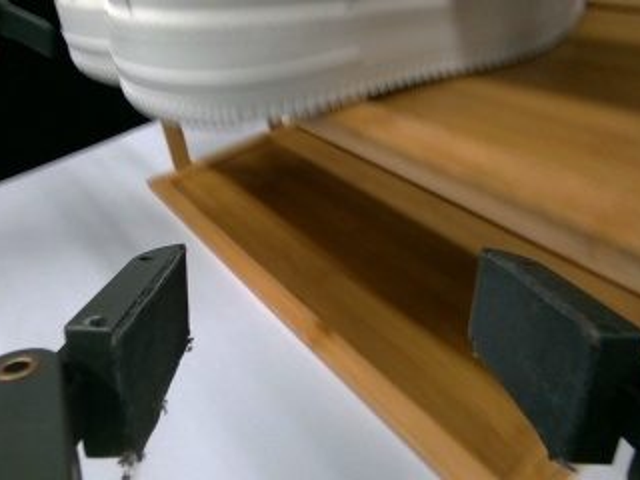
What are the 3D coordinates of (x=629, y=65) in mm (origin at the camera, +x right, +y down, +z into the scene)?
(135, -77, 201)

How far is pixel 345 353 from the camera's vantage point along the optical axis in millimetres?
302

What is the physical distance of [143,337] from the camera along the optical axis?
7.2 cm

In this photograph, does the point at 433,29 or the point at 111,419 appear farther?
the point at 433,29

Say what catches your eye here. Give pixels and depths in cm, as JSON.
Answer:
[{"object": "soles", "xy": [305, 61], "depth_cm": 17.9}]

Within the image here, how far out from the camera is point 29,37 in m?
0.325

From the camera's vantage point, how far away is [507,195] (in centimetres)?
14.1

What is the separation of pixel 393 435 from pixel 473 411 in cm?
5.1

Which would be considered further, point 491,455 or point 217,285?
point 217,285

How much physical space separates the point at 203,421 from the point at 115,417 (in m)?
0.236

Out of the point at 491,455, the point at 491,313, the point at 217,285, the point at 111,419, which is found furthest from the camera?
the point at 217,285

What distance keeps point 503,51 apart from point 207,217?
31.2cm

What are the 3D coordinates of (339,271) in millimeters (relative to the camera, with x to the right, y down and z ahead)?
(15, 26, 368)

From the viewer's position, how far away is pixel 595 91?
18.5cm

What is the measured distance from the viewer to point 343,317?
331mm

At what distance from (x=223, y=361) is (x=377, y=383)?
111 millimetres

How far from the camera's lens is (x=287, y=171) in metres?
0.494

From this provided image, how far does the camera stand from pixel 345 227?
411 mm
